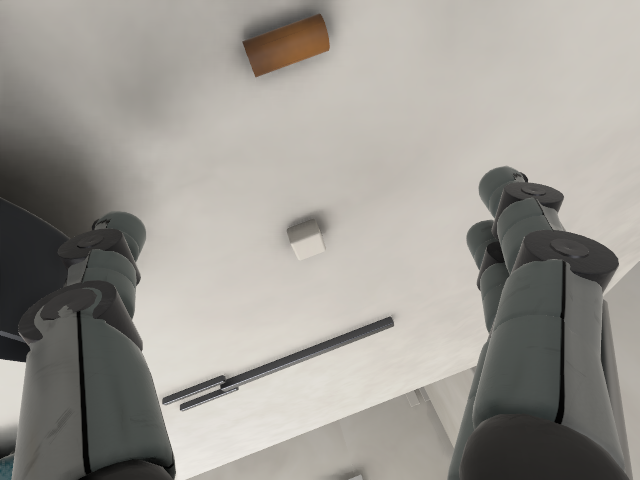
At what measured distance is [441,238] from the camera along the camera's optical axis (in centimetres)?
29.0

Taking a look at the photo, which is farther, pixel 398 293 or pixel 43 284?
pixel 398 293

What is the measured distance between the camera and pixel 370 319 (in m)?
0.37

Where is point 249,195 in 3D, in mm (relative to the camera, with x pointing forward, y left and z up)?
(194, 43, 27)

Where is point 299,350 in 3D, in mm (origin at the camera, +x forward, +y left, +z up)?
(378, 25, -132)

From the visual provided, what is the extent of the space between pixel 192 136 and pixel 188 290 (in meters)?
0.13

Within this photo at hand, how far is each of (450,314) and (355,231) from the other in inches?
10.45

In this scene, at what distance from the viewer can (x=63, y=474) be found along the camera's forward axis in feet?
0.15

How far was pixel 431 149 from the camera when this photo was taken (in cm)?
20.9

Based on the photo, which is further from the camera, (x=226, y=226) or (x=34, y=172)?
(x=226, y=226)

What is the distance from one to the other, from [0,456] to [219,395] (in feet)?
0.79

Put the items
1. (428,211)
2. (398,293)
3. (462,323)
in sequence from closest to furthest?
(428,211) → (398,293) → (462,323)

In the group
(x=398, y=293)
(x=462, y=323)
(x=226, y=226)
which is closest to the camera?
(x=226, y=226)

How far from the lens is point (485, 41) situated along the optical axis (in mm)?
166

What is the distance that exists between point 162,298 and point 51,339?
7.30 inches

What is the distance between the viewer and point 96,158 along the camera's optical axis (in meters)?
0.15

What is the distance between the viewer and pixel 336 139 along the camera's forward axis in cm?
18.3

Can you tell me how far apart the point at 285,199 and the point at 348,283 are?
0.13 meters

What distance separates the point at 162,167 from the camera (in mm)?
165

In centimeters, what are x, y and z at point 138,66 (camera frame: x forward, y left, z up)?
(13.1, 7.5, 7.2)

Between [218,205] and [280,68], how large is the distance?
0.283ft

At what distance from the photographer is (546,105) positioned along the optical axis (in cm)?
21.0

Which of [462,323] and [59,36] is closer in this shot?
[59,36]
